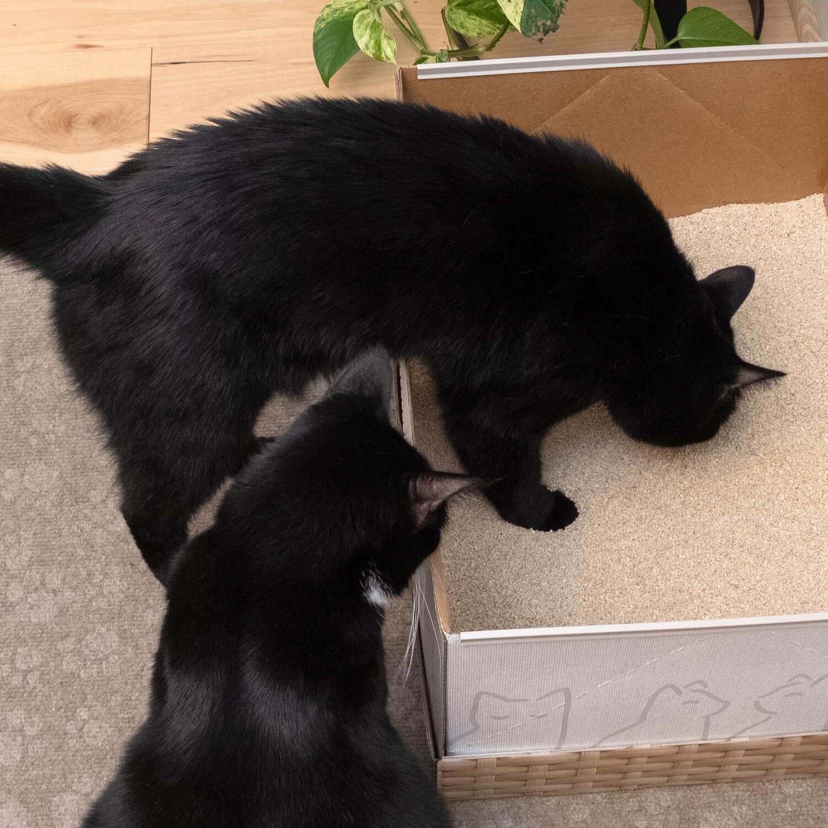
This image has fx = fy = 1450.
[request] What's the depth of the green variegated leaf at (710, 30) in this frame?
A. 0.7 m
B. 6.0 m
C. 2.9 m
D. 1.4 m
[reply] D. 1.4 m
